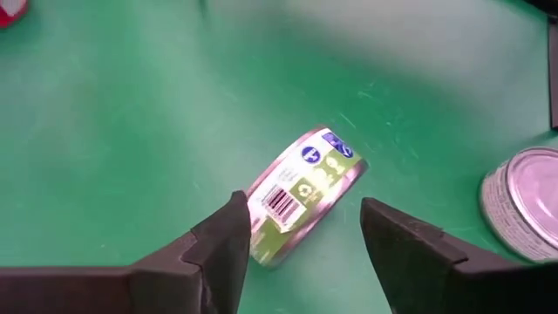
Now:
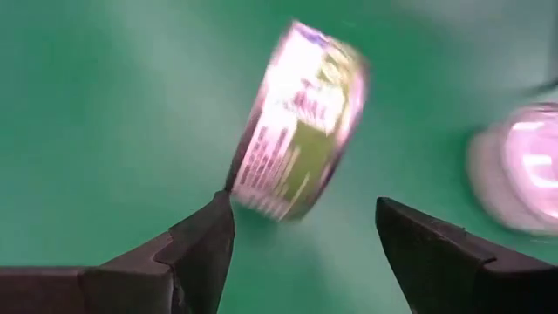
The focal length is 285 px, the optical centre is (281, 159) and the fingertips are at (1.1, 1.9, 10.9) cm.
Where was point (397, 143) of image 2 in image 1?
[416, 188]
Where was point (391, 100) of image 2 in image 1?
[408, 155]
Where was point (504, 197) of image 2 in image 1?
[514, 227]
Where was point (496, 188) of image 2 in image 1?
[506, 220]
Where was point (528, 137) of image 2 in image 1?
[528, 176]
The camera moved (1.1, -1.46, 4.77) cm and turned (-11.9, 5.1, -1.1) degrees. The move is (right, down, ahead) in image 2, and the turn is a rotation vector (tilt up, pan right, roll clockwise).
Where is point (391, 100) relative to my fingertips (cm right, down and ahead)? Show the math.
Same point in image 1: (408, 155)
Lens distortion: small
Corrected for the turn = (408, 155) rotated by (11.9, -5.1, 1.1) degrees = (382, 98)
Disparity in x = 382 - 391 = -9 px, too small to triangulate
Estimated depth: about 19.7 cm
Right of the camera = (x - centre x) * depth / focal length = (391 - 281) * 19.7 / 285 = 7.6 cm
Down from the camera = (y - centre y) * depth / focal length = (100 - 159) * 19.7 / 285 = -4.1 cm
Offset = (right, down, depth) - fingertips = (7.6, -4.1, 19.7) - (1.1, 1.9, 10.9) = (6.5, -6.0, 8.8) cm
Between the fingers? no
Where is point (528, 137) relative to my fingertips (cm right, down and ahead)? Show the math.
Same point in image 1: (528, 176)
Lens distortion: small
Corrected for the turn = (528, 176) rotated by (11.9, -5.1, 1.1) degrees = (488, 122)
Disparity in x = 488 - 528 = -40 px
Pixels from centre = 488 - 281 = 207 px
Depth = (focal length * move right - pixels from centre * move ahead) / disparity = (285 * 1.1 - 207 * 4.77) / (-40) = (313.5 - 987.39) / (-40) = -673.89 / (-40) = 16.8 cm
Right of the camera: about 14.8 cm
Down from the camera: about -1.3 cm
Offset = (right, down, depth) - fingertips = (14.8, -1.3, 16.8) - (1.1, 1.9, 10.9) = (13.7, -3.2, 5.9) cm
Between the fingers? no
